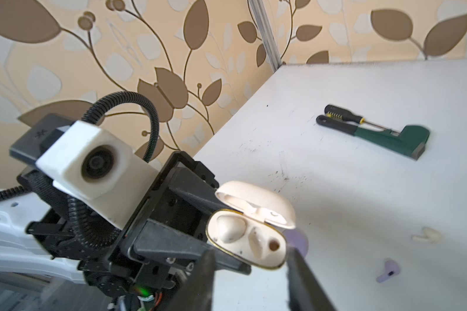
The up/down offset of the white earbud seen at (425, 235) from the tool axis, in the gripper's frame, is 0.133 metres down.
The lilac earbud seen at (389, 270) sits 0.272 metres from the gripper's fingertips.
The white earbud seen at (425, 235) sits 0.306 metres from the gripper's fingertips.
